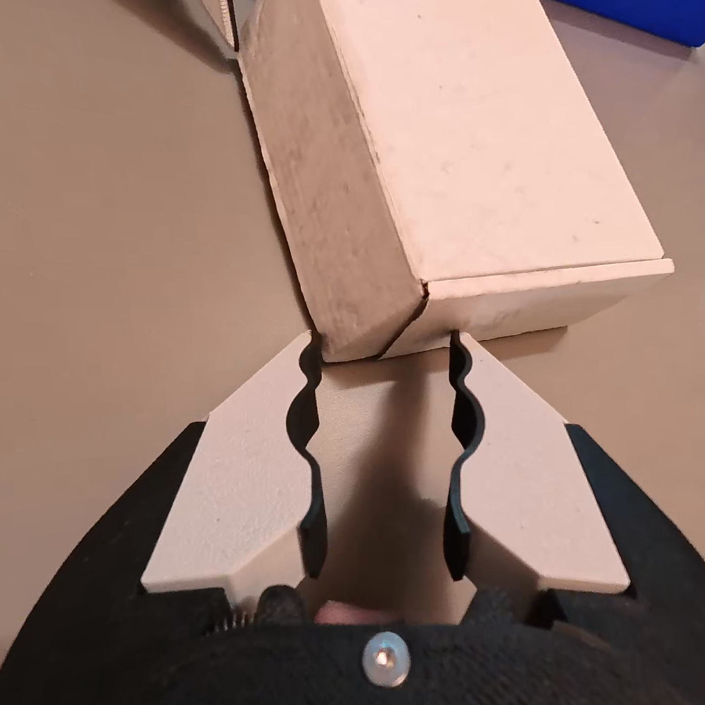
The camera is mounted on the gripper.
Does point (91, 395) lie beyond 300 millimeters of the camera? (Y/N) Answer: N
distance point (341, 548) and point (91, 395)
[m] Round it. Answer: Close to 0.09 meters.
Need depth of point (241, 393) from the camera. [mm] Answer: 103 millimeters, roughly.
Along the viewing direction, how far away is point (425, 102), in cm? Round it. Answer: About 14 centimeters from the camera.
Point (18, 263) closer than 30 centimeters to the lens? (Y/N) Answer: Y
